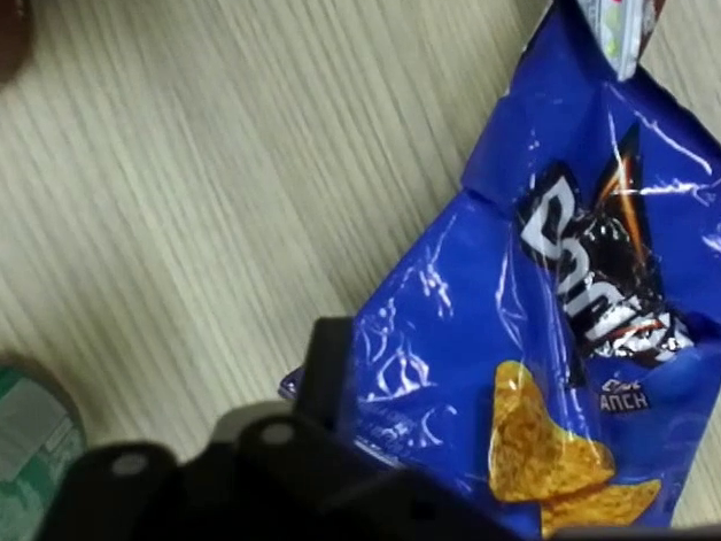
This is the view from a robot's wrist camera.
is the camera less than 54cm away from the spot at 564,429 Yes.
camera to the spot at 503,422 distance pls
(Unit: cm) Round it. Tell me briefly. From the lens, the spot at 503,422 is about 22cm away.
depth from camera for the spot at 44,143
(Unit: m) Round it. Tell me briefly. The spot at 44,143 sits 0.26m from the camera.
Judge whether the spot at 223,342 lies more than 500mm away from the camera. No.
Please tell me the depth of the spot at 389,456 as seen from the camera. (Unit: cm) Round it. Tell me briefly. In this image, the depth of the spot at 389,456 is roughly 23cm.
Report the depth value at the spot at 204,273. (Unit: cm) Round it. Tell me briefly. The distance between the lens and the spot at 204,273 is 27cm.
